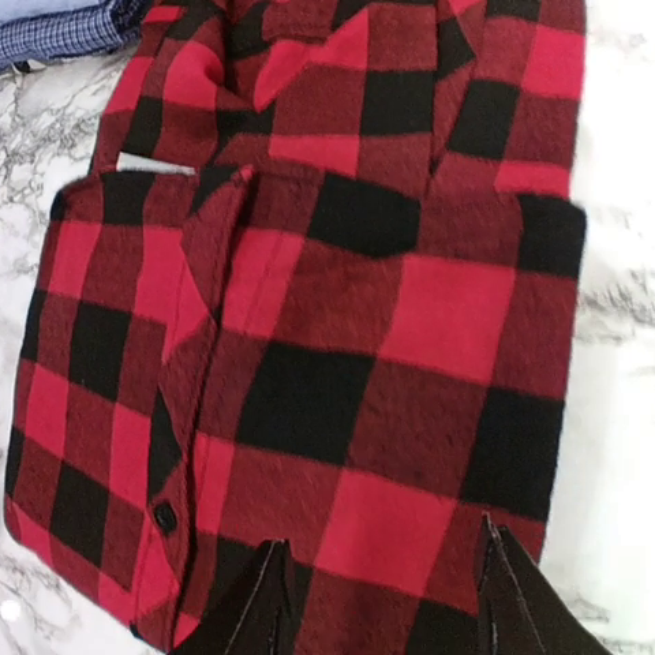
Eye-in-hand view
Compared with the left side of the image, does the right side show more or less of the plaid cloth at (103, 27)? less
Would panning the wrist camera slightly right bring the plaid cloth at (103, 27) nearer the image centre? no
